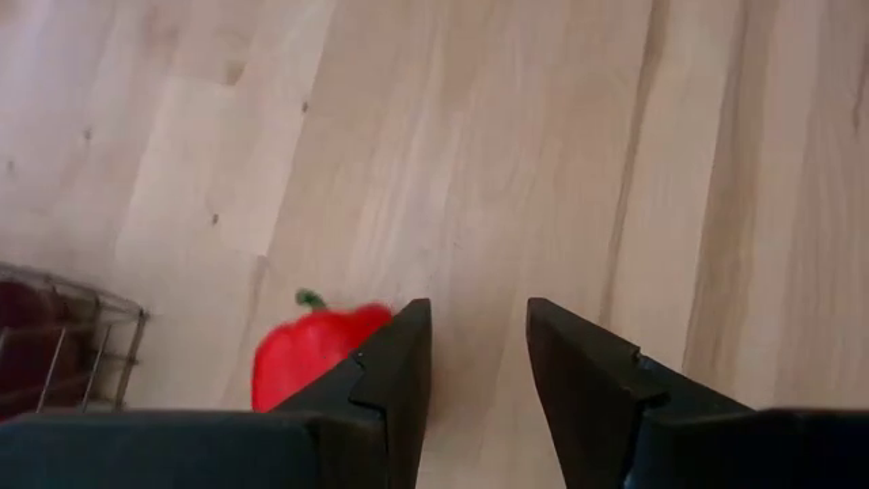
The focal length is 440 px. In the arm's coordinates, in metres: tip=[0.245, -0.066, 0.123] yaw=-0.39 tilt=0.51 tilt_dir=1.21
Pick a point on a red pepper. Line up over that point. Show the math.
Red pepper: pixel (306, 345)
Spot straight below the gripper: (463, 322)
Offset right in the image: about -0.066 m
Offset up in the image: about -0.009 m
Image right, in the arm's axes = (cos(yaw), sin(yaw)) = (cos(-0.39), sin(-0.39)) = (0.925, -0.380)
Image up, in the arm's axes = (-sin(yaw), cos(yaw)) = (0.380, 0.925)
Move = offset right * image right + offset up * image up = -0.066 * (0.925, -0.380) + (-0.009) * (0.380, 0.925) = (-0.064, 0.017) m
New position = tip + move = (0.245, -0.066) + (-0.064, 0.017) = (0.181, -0.049) m
Length of the move = sqrt((-0.064)^2 + 0.017^2) = 0.066 m
Lined up before moving (within 0.02 m)? 0.066 >= 0.02, so no
